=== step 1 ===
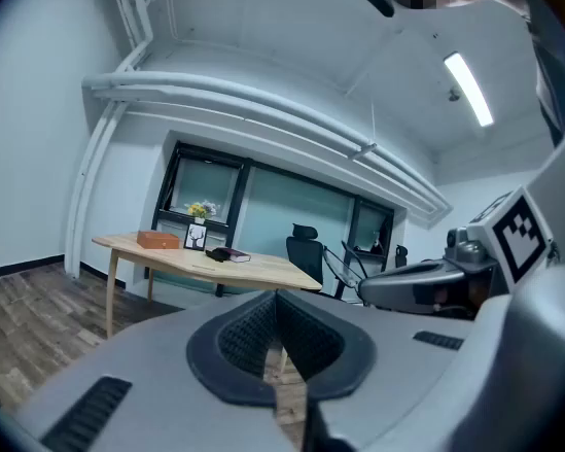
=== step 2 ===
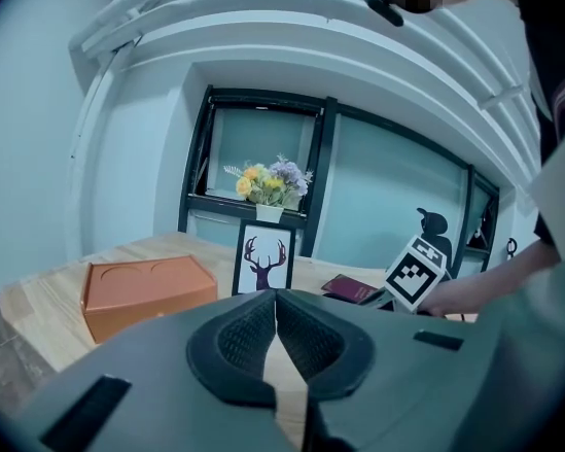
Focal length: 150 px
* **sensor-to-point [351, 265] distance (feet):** 4
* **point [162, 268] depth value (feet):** 1
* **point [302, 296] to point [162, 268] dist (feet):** 1
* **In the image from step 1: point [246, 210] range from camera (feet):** 6
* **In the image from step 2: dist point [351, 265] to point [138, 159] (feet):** 5
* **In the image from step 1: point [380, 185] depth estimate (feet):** 7
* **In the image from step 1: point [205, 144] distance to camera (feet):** 5
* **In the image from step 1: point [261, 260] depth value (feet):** 4
